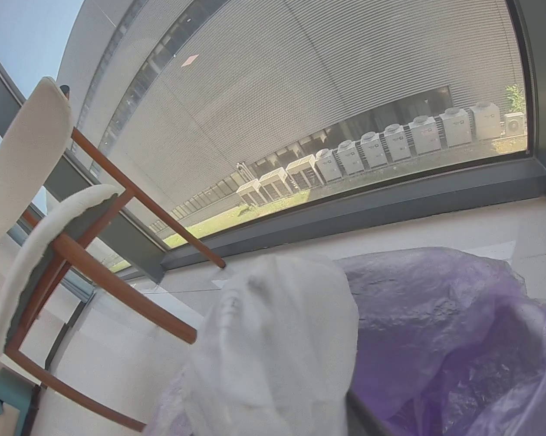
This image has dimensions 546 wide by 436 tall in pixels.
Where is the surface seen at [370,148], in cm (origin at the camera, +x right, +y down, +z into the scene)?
(21.4, -16.3, 47.9)

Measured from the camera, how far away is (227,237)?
0.80 meters

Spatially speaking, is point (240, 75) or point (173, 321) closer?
point (173, 321)

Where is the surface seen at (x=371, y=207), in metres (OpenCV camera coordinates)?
(0.212, -0.028, 0.467)

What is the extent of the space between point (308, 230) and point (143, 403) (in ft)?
2.31

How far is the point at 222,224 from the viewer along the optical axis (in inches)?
33.25

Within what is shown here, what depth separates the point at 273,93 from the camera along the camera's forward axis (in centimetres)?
48.8

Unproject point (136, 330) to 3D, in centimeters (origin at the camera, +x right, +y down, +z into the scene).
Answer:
(-62.0, 47.0, 84.0)

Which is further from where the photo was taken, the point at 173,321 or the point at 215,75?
the point at 215,75

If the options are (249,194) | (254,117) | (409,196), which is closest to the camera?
(409,196)

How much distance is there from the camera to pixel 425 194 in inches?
15.73

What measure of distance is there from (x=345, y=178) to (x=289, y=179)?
150mm

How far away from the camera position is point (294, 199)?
0.65 meters

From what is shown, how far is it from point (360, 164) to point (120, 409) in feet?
3.44

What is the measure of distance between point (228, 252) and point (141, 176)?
47.7cm

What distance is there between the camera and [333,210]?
54.1 cm

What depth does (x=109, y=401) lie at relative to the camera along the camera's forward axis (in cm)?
58.1

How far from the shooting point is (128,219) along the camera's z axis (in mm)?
1007

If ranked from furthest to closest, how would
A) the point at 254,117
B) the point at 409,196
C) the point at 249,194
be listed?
the point at 249,194 > the point at 254,117 > the point at 409,196

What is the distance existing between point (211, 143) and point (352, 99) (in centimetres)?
39.4

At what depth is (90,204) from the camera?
0.32m

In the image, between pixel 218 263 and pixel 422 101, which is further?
pixel 218 263

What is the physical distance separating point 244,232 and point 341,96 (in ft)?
1.62
